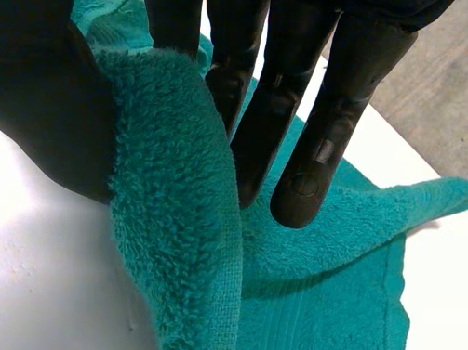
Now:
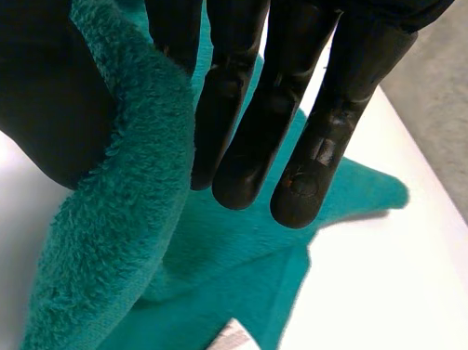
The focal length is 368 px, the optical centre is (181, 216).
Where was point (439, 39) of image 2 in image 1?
[453, 83]
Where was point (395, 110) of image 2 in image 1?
[421, 156]
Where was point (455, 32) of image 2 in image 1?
out of view
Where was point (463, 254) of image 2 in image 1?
out of view
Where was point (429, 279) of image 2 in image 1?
out of view
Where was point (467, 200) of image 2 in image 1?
out of view
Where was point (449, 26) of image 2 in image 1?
[461, 70]
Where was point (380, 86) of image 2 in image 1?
[399, 134]
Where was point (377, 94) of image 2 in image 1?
[399, 142]
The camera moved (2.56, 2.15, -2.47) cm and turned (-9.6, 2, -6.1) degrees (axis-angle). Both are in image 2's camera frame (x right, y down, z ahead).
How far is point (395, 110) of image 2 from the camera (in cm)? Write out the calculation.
In image 1: (421, 156)
Lens distortion: small
With the camera's turn undone = (421, 156) rotated by (9.6, -2, 6.1) degrees = (420, 119)
Shift in x = 420 - 395 = 25 px
Pixels from centre = 420 - 181 = 239 px
Depth = (focal length * move right - pixels from centre * move ahead) / shift = (368 * 2.56 - 239 * (-2.47)) / 25 = (942.08 - (-590.33)) / 25 = 1532.41 / 25 = 61.3 cm
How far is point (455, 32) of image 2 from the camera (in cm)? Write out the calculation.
In image 1: out of view, so can't triangulate
Estimated depth ~ 54.0 cm
